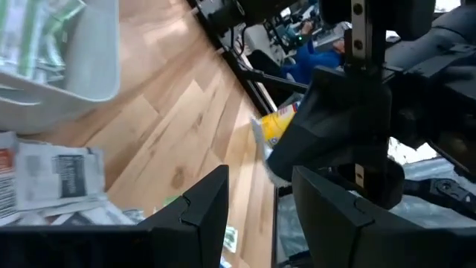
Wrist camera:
How far must the jaws travel forward to reach the level of the white bin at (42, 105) in inches?
=> about 2.0 in
how much up/down does the arm need to go, in the gripper's frame, to face the white bin straight on
I need it in inches.
=> 0.9 in up
is the white bin more right than the gripper fingers
=> no
